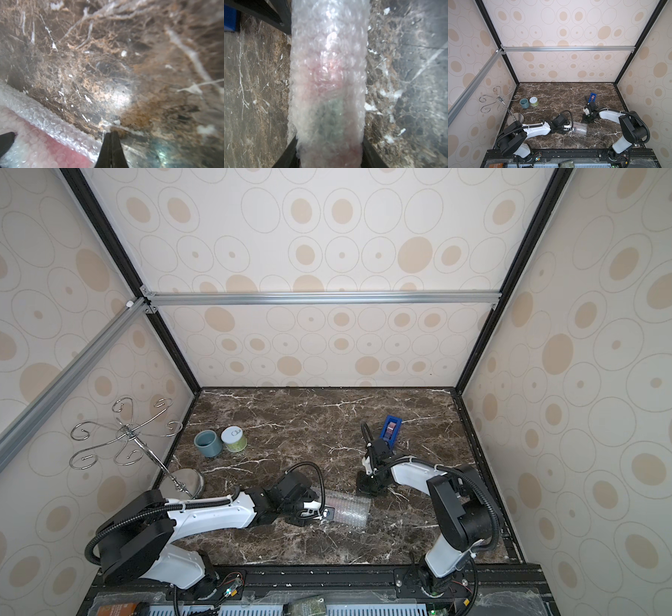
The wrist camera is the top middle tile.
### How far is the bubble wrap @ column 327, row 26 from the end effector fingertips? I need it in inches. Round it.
4 inches

